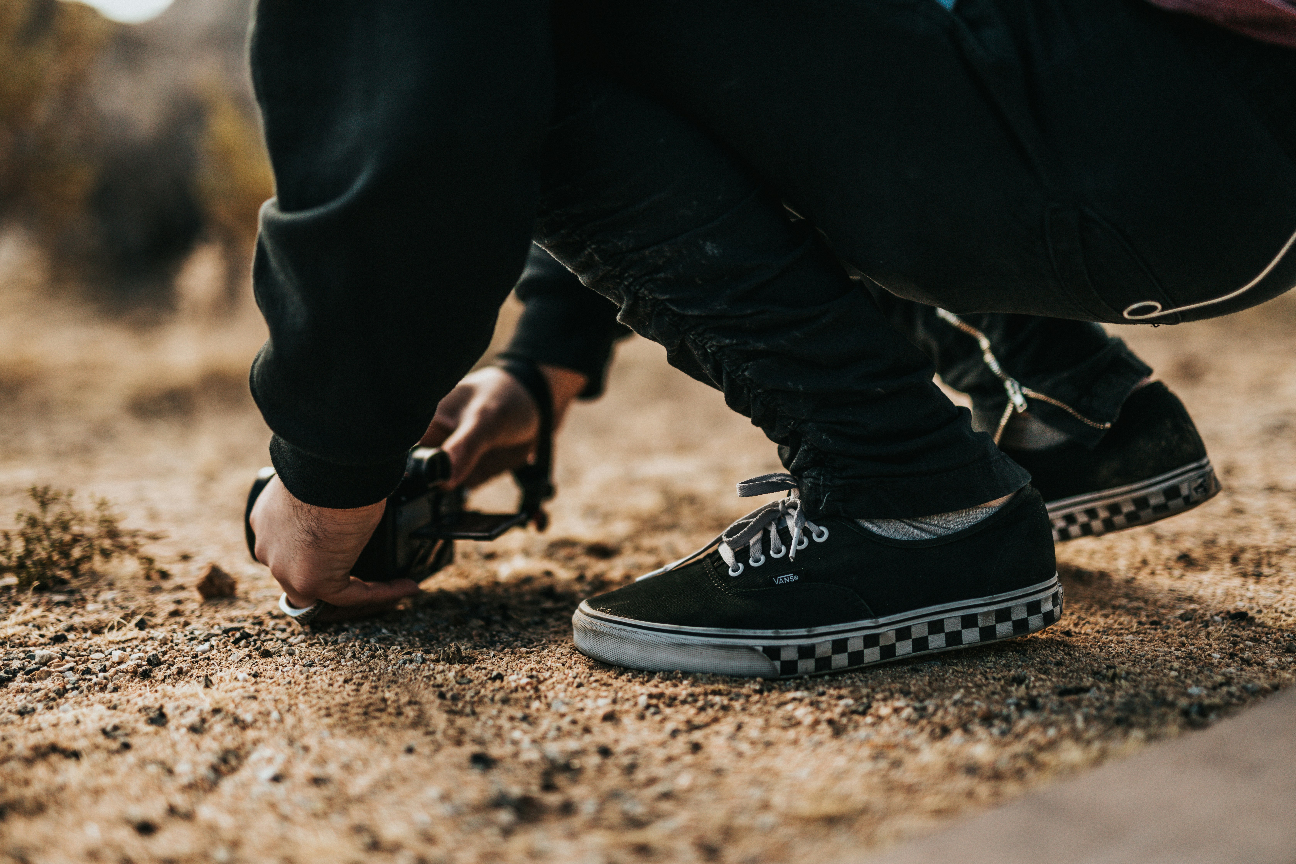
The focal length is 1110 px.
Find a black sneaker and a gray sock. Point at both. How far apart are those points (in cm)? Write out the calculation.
Black sneaker: pixel (826, 595), depth ≈ 64.8 cm
Gray sock: pixel (929, 523), depth ≈ 65.6 cm
Offset in the image plane ≈ 7.5 cm
Depth offset = 65.6 − 64.8 = 0.8 cm
Straight-line distance = √(offset in the image plane² + depth offset²) = √(7.5² + 0.8²) = 7.5 cm
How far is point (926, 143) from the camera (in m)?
0.60
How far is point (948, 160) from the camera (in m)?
0.60
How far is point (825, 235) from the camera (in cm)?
65.5
